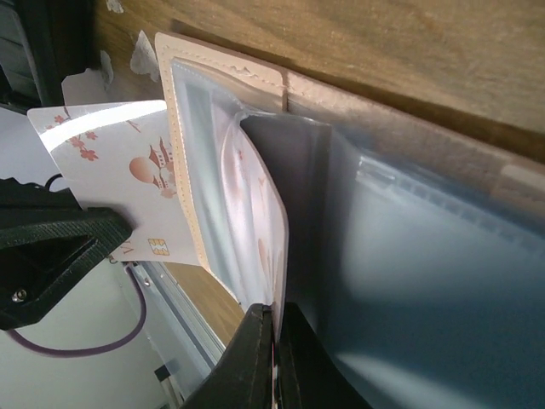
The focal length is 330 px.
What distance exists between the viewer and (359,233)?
0.068 meters

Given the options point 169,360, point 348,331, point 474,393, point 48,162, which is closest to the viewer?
point 474,393

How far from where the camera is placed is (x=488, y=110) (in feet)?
0.142

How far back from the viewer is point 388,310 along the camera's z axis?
0.071 m

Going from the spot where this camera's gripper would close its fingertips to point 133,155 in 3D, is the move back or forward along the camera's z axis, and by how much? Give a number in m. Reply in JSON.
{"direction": "forward", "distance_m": 0.037}

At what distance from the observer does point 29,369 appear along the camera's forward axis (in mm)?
859

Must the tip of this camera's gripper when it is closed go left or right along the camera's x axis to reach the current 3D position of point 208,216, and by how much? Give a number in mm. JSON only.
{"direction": "left", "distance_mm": 26}

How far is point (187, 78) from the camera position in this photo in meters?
0.097

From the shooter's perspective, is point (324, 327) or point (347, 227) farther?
point (324, 327)

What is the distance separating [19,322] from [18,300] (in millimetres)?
15

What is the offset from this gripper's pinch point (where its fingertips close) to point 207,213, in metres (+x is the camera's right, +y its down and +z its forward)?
(-0.026, -0.030, 0.033)

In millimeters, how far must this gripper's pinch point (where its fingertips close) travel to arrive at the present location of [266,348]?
25

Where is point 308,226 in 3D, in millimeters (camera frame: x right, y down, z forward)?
(9, 5, 83)

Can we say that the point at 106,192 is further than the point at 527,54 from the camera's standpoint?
Yes

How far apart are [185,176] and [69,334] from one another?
97.5 cm

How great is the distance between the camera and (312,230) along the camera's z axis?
0.269 feet

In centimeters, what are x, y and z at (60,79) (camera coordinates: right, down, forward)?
(-11.1, -6.5, 17.1)

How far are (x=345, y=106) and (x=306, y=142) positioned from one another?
14mm

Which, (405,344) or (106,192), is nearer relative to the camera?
(405,344)

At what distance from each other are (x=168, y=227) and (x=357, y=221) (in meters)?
0.111

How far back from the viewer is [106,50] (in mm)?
166

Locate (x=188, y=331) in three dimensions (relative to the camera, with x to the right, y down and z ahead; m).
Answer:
(-0.076, 0.111, 0.295)

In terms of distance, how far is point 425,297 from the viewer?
6.2 centimetres

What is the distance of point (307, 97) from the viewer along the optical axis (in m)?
0.067

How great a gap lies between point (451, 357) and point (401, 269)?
0.019 m

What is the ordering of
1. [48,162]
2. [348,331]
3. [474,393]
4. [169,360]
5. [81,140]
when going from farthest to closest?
1. [48,162]
2. [169,360]
3. [81,140]
4. [348,331]
5. [474,393]

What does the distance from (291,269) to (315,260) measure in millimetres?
11
